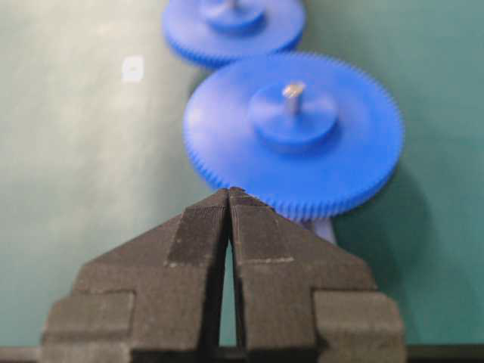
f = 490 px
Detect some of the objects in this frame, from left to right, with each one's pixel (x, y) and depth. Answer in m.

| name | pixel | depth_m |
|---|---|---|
| blue plastic gear | [207, 33] | 0.414 |
| metal shaft | [293, 92] | 0.322 |
| blue plastic gear | [310, 137] | 0.323 |

